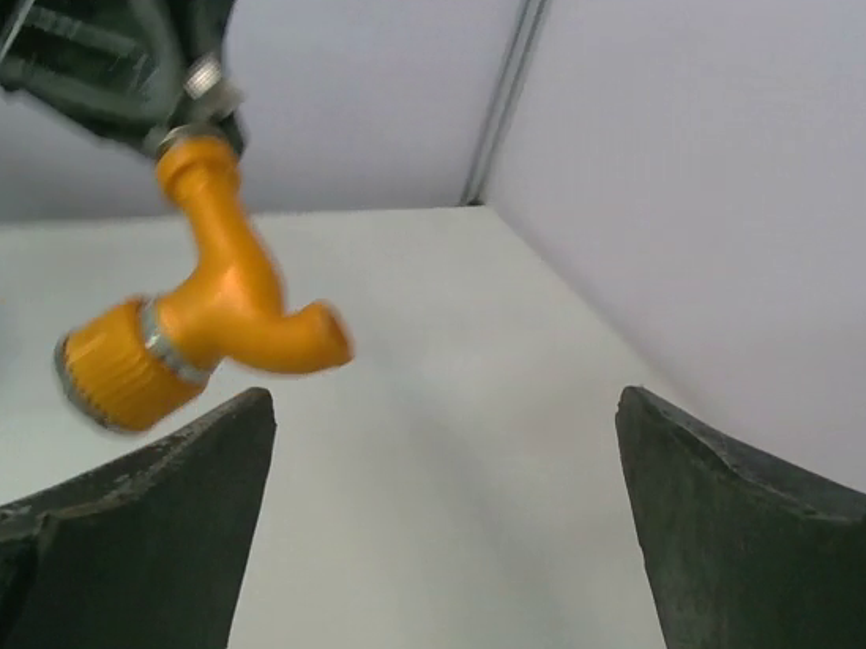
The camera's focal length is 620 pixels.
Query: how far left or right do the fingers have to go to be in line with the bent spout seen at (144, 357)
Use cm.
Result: left by 8.7
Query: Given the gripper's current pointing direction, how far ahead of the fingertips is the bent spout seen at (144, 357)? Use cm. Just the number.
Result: 2.5
